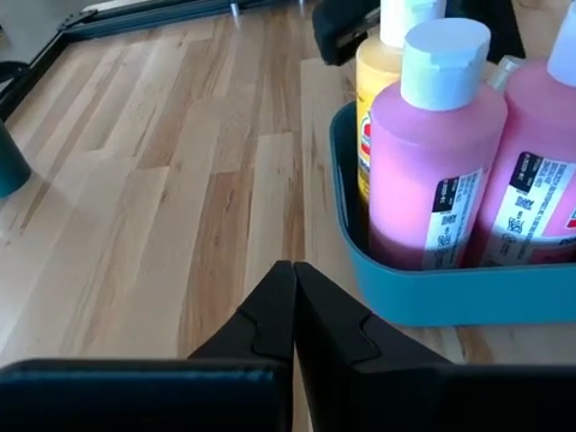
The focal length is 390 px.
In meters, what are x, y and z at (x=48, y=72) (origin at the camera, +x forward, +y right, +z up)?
(0.590, -0.383, 0.230)

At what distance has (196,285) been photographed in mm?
281

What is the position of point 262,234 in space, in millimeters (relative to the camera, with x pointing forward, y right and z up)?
(305, -21, -15)

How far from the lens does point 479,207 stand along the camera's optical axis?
181 mm

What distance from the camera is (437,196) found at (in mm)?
160

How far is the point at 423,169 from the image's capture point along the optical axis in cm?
15.2

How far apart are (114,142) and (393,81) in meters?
0.349

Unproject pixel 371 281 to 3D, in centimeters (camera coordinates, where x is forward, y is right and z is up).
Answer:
(20.0, 4.2, -3.3)

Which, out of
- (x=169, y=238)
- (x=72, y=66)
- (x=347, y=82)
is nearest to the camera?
(x=169, y=238)

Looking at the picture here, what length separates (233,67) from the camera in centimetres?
49.8

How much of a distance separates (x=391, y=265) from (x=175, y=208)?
20.4cm

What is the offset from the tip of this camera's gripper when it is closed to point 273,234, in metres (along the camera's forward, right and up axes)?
(0.194, -0.013, 0.005)

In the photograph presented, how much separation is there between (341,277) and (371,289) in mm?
61

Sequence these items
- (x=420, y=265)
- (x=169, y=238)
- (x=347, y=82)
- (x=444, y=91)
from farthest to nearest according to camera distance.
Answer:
(x=347, y=82), (x=169, y=238), (x=420, y=265), (x=444, y=91)

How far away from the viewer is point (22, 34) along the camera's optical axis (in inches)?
118.08

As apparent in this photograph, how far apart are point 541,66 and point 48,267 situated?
0.353 m

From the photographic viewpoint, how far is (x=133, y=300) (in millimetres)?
279

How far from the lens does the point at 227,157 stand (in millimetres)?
375

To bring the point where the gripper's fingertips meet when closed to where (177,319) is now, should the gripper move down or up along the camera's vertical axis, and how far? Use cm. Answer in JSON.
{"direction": "down", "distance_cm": 5.2}

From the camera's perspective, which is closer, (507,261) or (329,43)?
(507,261)

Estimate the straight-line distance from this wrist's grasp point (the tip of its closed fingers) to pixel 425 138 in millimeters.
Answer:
76

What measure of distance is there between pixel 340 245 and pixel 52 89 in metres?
0.510

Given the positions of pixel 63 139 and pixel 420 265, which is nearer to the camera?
pixel 420 265

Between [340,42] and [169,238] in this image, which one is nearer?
[340,42]

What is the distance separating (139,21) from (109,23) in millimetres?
57

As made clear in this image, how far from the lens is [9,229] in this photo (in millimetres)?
352

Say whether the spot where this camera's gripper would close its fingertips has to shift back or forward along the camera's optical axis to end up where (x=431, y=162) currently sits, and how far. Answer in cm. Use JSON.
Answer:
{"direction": "forward", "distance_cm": 3.8}
